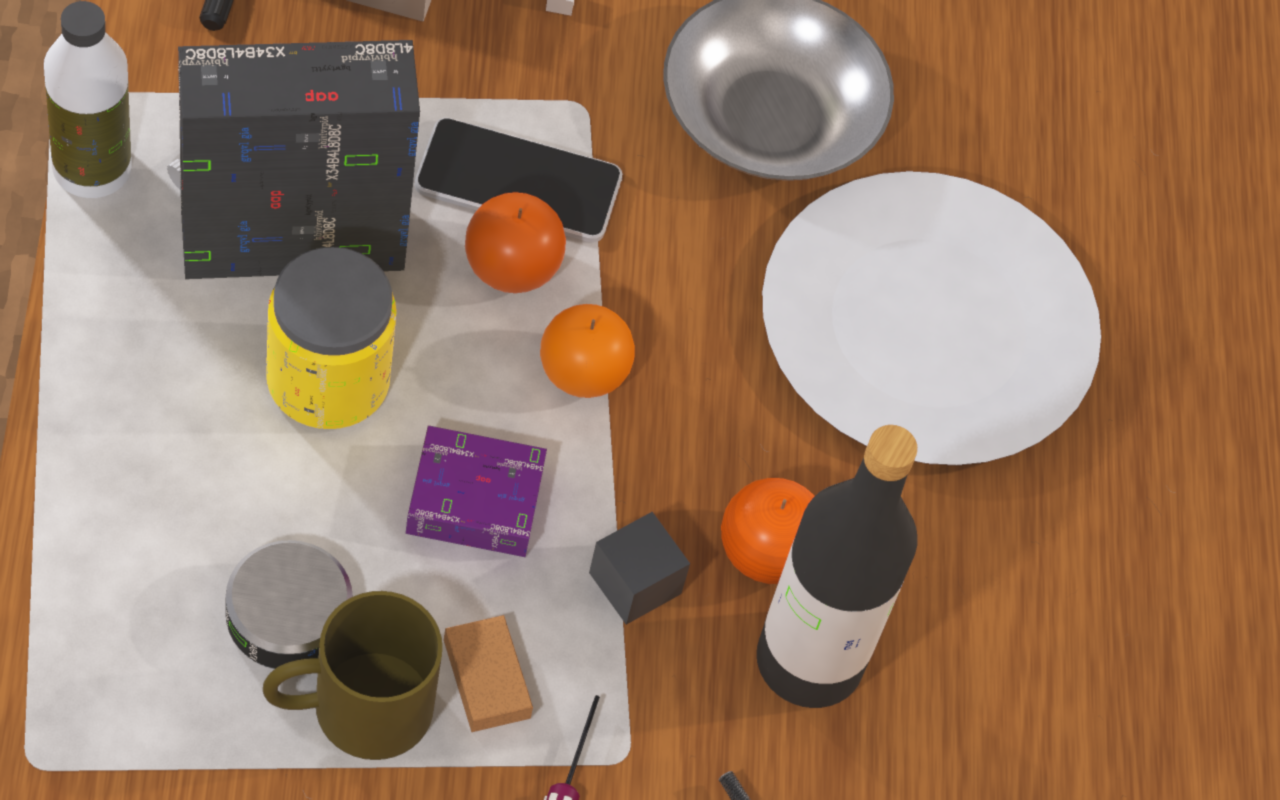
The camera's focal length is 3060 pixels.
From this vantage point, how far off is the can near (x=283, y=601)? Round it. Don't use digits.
Two hundred five centimetres.
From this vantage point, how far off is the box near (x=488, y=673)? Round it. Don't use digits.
Two hundred six centimetres.
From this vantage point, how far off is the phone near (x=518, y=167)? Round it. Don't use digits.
Two hundred twenty-eight centimetres.
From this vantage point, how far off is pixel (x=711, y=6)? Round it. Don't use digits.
Two hundred thirty-four centimetres.
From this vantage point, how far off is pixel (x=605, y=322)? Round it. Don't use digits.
Two hundred sixteen centimetres.
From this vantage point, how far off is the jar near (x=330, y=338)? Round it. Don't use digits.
Two hundred six centimetres.
